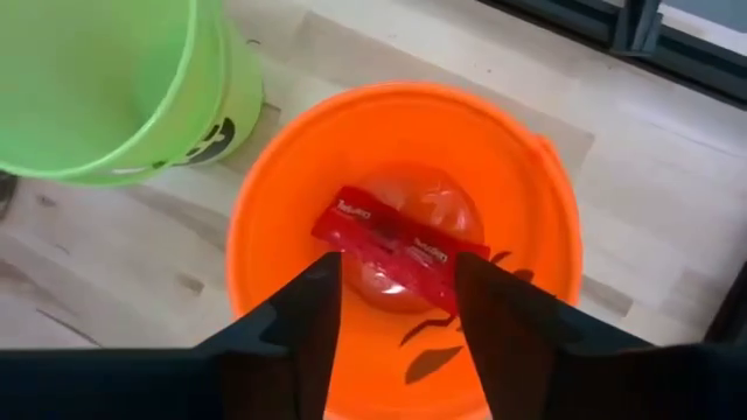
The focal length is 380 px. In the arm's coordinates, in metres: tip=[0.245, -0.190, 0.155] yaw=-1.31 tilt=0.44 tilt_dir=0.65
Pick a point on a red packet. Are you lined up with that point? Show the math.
Red packet: at (411, 251)
Where the gripper would land: (425, 247)
Gap right in the picture: about -0.009 m
Gap up in the picture: about -0.003 m
Picture right, in the arm's axes = (cos(yaw), sin(yaw)) = (cos(-1.31), sin(-1.31)) = (0.258, -0.966)
Picture up, in the arm's axes = (-sin(yaw), cos(yaw)) = (0.966, 0.258)
Move = gap right * picture right + gap up * picture up = -0.009 * (0.258, -0.966) + (-0.003) * (0.966, 0.258) = (-0.005, 0.008) m
New position = tip + move = (0.245, -0.190) + (-0.005, 0.008) = (0.240, -0.182) m
Length of the move = sqrt((-0.005)^2 + 0.008^2) = 0.009 m
Lined up (within 0.02 m)? 0.009 < 0.02, so yes
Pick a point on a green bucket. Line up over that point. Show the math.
Green bucket: at (131, 81)
Where the gripper would land: (425, 247)
Gap right in the picture: about -0.222 m
Gap up in the picture: about 0.123 m
Picture right, in the arm's axes = (cos(yaw), sin(yaw)) = (cos(-1.31), sin(-1.31)) = (0.258, -0.966)
Picture up, in the arm's axes = (-sin(yaw), cos(yaw)) = (0.966, 0.258)
Move = gap right * picture right + gap up * picture up = -0.222 * (0.258, -0.966) + 0.123 * (0.966, 0.258) = (0.062, 0.246) m
New position = tip + move = (0.245, -0.190) + (0.062, 0.246) = (0.307, 0.056) m
Length of the move = sqrt(0.062^2 + 0.246^2) = 0.254 m
Lined up to begin with (within 0.02 m)? 0.254 >= 0.02, so no
